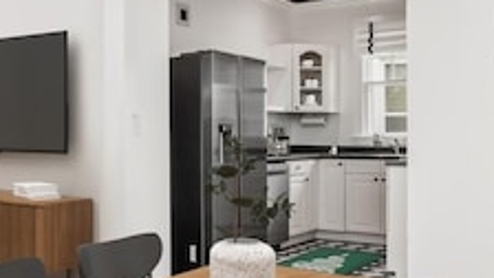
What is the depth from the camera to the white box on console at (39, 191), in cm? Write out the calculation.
Edges: (11, 191), (58, 190)
Real span across the view: about 33.1 cm
Span in pixels = sqrt((58 - 11)^2 + (191 - 190)^2) = 47 px
Focal length: about 680 px
Distance from the camera = focal length * real span / span in pixels = 680 * 33.1 / 47 = 478.9 cm
